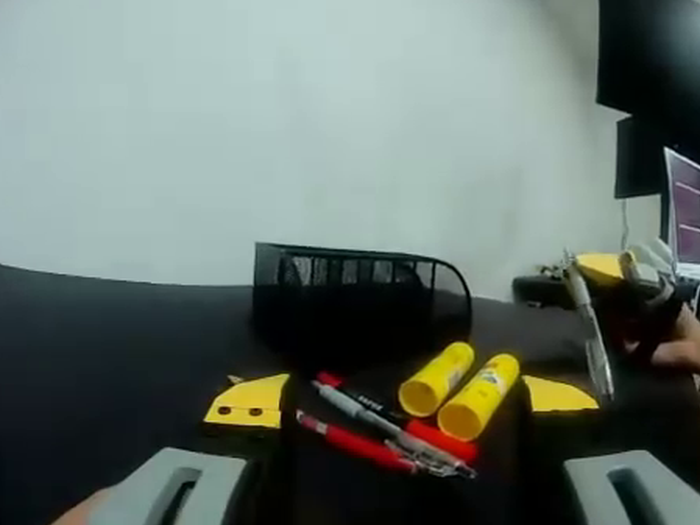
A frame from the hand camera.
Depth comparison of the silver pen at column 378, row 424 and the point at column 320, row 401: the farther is the point at column 320, row 401.
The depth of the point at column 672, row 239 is 37 centimeters.
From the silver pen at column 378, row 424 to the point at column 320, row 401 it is 5 centimeters.
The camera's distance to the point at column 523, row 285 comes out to 126 centimeters.
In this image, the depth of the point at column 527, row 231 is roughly 124 centimeters.
